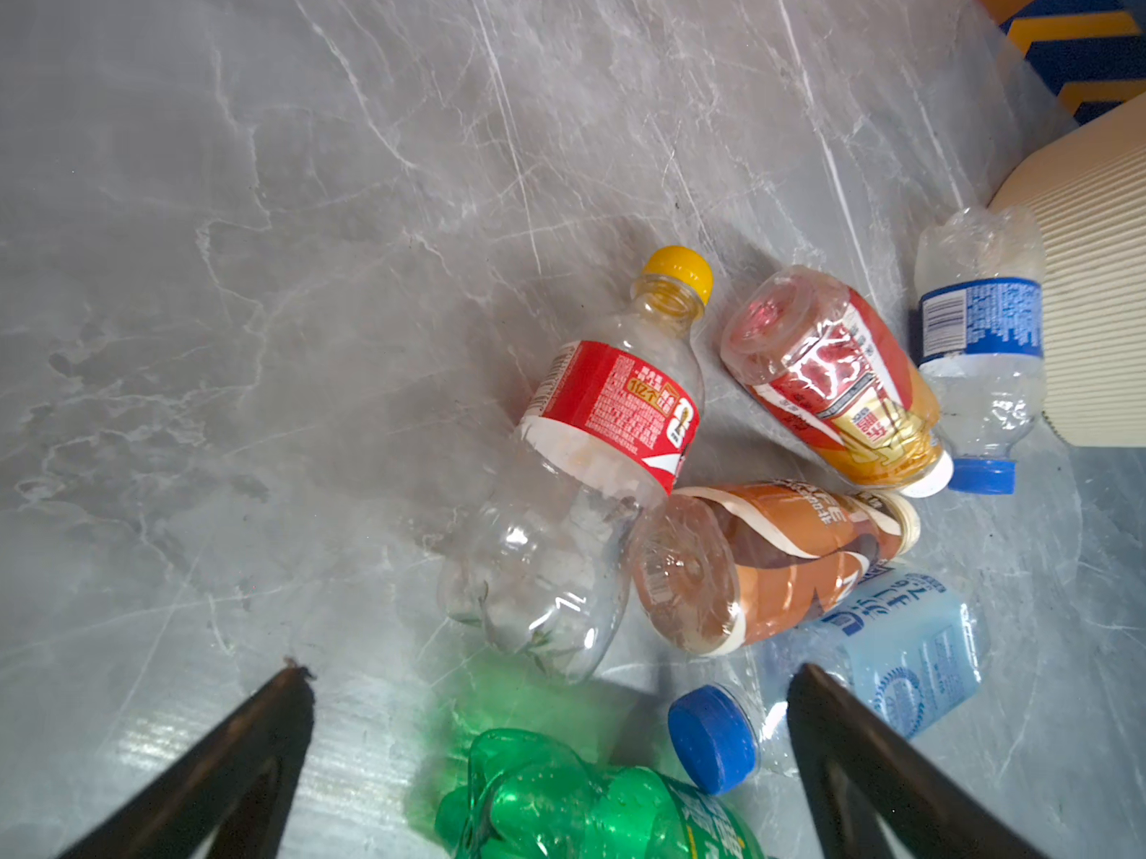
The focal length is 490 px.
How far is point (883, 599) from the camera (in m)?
0.22
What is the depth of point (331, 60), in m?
0.20
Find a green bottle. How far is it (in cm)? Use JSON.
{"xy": [537, 806], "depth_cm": 14.8}
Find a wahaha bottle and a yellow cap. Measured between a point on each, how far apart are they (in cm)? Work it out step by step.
Wahaha bottle: at (533, 580), depth ≈ 14.6 cm
Yellow cap: at (677, 261), depth ≈ 19.6 cm
Offset in the image plane ≈ 11.9 cm
Depth offset = 19.6 − 14.6 = 5.0 cm
Total distance = √(offset in the image plane² + depth offset²) = √(11.9² + 5.0²) = 12.9 cm
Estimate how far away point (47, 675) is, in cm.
14.4
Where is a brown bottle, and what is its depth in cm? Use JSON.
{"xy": [744, 559], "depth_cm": 16.6}
